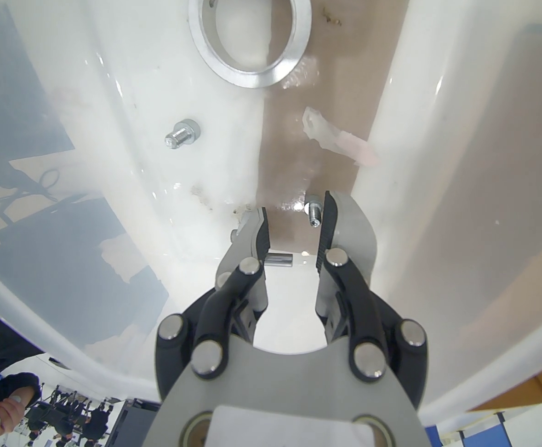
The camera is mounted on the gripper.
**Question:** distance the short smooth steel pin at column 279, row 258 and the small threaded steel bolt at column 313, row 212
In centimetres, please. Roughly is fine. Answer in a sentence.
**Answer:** It's about 5 cm.

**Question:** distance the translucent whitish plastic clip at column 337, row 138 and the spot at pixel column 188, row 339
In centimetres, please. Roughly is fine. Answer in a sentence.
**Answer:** It's about 12 cm.

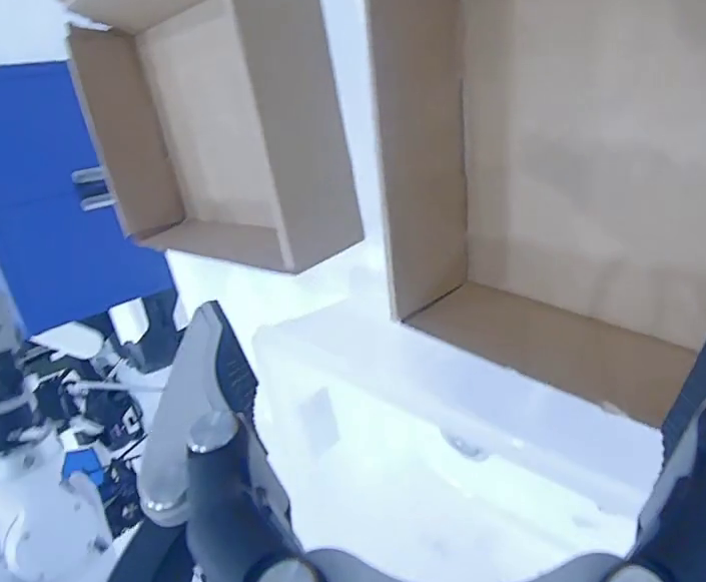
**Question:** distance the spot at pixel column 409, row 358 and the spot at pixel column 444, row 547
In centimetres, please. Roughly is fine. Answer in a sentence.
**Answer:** It's about 19 cm.

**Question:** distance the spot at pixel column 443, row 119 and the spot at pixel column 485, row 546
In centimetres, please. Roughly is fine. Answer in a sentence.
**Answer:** It's about 32 cm.

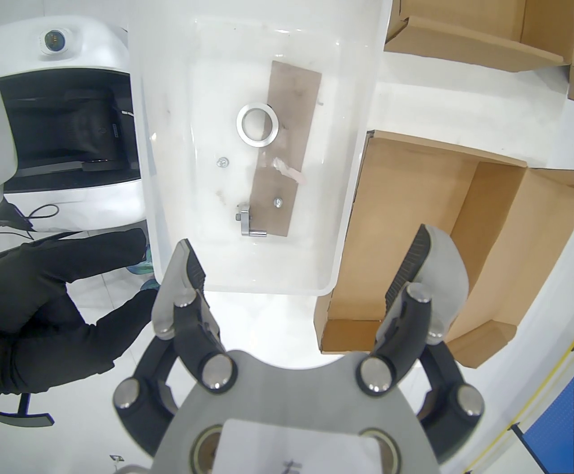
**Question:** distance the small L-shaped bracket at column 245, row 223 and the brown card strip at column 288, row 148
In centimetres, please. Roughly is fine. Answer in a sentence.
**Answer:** It's about 11 cm.

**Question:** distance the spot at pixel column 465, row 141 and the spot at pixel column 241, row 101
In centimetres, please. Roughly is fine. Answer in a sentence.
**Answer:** It's about 31 cm.

